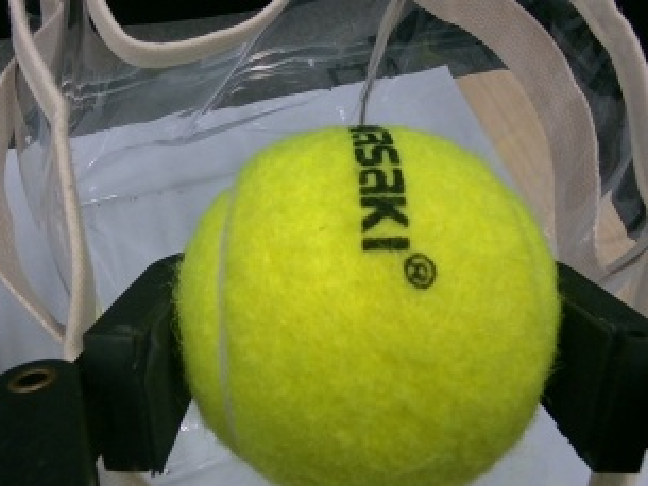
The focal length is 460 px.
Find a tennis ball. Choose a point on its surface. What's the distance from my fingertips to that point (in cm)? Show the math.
Where the fingertips would meet: pixel (352, 281), depth ≈ 11.2 cm
Tennis ball: pixel (368, 302), depth ≈ 6.1 cm
Ahead = object depth - fingertip depth = 6.1 - 11.2 = -5.1 cm
Right of the fingertips ≈ -0.2 cm
Down from the fingertips ≈ 0.0 cm
Distance = √(ahead² + right² + down²) = √((-5.1)² + (-0.2)² + 0.0²) = 5.1 cm
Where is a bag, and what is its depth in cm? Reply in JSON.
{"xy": [137, 115], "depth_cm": 36.6}
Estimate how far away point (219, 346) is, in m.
0.067
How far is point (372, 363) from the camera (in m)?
0.060
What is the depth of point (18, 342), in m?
0.296
